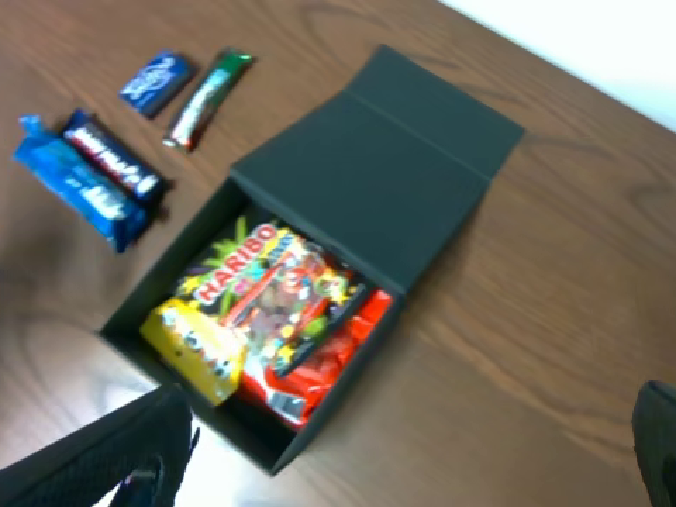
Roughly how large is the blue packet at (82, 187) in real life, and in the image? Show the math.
Actual size ~ 16.2 cm
Endpoints: (25, 136), (136, 236)
Size in pixels = sqrt((136 - 25)**2 + (236 - 136)**2) = 149 px
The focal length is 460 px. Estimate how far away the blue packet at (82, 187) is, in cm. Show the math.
Distance = focal length * actual size / size in pixels = 460 * 16.2 / 149 = 50.0 cm
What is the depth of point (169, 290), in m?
0.432
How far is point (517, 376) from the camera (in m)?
0.454
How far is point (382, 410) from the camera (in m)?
0.448
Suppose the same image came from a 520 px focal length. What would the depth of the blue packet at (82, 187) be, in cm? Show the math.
Distance = focal length * actual size / size in pixels = 520 * 16.2 / 149 = 56.5 cm
